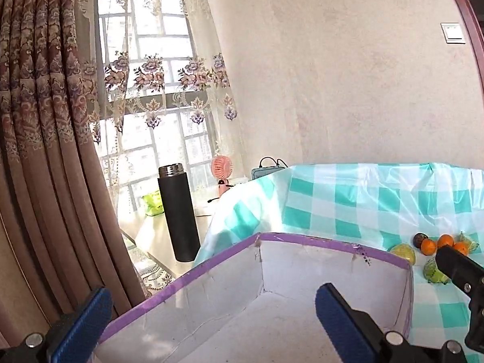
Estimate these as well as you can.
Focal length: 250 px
What's the overall length of the black flask, in mm? A rough figure will do. Return JSON.
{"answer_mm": 217}
Width of the black flask please. Answer in mm. A rough figure will do. Return JSON.
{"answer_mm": 63}
Give the 3D distance separating the pink fan near x=221, y=164 and the black flask near x=174, y=184. Answer in mm. A rough figure will do. Return JSON.
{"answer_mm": 415}
Checking: how far is the black flask from my camera right now, in mm? A rough figure will do. Return JSON.
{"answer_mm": 513}
